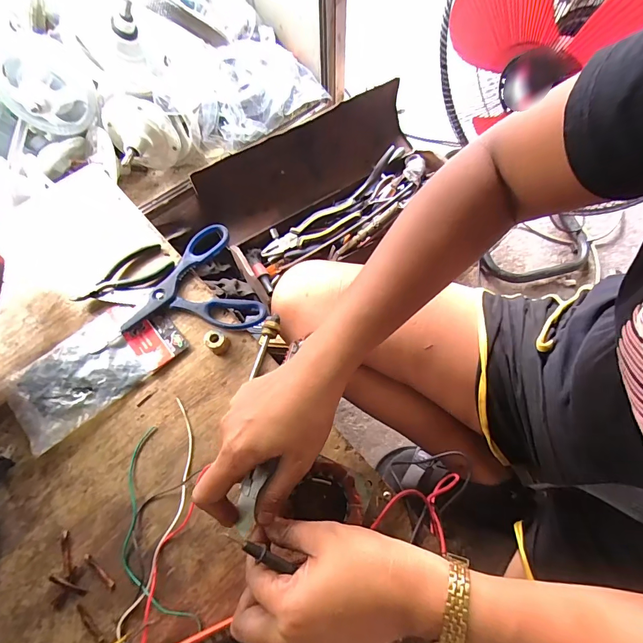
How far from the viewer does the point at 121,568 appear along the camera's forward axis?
1.074 ft

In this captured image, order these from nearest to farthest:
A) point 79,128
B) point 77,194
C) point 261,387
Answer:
point 261,387 → point 77,194 → point 79,128

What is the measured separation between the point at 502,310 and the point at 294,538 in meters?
0.347

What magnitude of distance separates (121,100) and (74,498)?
24.34 inches

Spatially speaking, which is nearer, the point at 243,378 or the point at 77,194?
the point at 243,378

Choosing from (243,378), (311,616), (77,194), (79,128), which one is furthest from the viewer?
(79,128)

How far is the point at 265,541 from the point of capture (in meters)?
0.278

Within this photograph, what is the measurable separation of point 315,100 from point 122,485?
73.0 cm

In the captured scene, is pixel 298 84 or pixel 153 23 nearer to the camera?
pixel 153 23

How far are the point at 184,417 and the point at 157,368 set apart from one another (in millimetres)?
62

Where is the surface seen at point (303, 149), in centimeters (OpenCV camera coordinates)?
(-3.6, -34.0, 73.9)

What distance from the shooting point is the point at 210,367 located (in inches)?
15.83

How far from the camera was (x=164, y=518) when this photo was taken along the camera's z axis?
0.343m

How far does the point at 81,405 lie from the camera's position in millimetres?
378

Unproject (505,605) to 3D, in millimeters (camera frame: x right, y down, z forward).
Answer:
(109, 168, 222)

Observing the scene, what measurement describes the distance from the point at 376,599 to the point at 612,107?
31.4 cm

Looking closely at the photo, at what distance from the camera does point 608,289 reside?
402mm

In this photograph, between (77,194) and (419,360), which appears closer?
(419,360)

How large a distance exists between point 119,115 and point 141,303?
39.6cm

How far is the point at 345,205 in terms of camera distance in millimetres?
715

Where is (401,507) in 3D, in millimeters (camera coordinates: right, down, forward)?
(73, 169, 340)

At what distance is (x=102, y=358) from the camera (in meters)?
0.400

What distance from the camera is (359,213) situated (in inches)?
27.79
